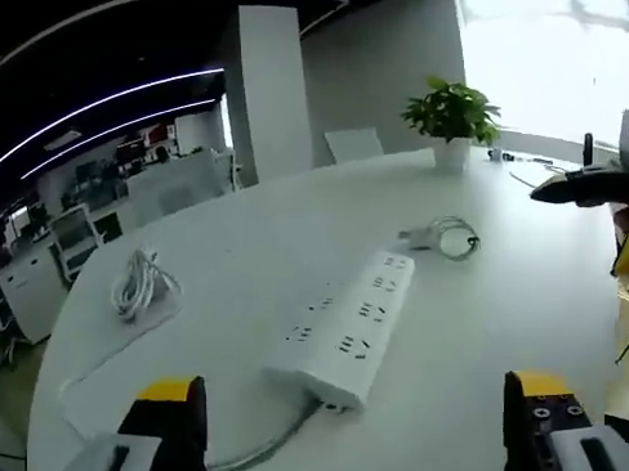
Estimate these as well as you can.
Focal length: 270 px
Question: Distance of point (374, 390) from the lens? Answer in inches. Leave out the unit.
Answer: 7.4

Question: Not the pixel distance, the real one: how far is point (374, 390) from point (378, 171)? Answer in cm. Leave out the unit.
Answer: 90.1

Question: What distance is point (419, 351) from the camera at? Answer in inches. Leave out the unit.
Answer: 8.4

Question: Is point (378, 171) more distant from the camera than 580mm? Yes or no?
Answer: yes

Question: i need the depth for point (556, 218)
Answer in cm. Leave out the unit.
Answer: 40.4

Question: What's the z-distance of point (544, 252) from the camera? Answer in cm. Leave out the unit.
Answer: 30.5

